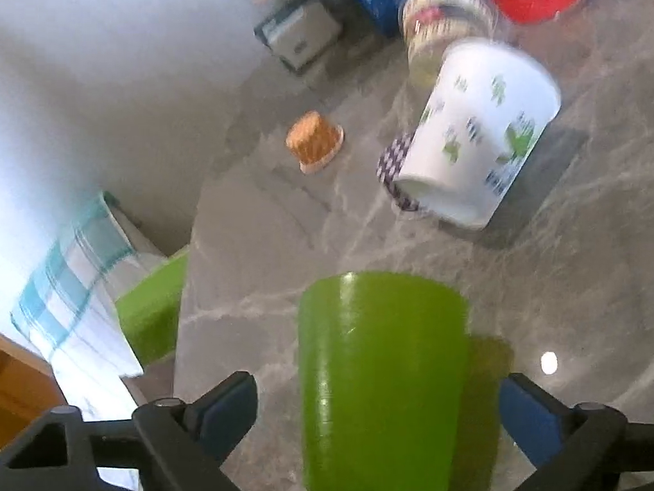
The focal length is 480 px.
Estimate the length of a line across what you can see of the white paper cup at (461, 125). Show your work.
True size: about 5.9 cm
Endpoints: (424, 108), (527, 155)
Size in the image = sqrt((527 - 424)^2 + (155 - 108)^2) = 113 px
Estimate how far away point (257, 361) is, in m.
0.319
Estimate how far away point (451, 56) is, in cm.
24.3
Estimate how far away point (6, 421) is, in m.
1.410
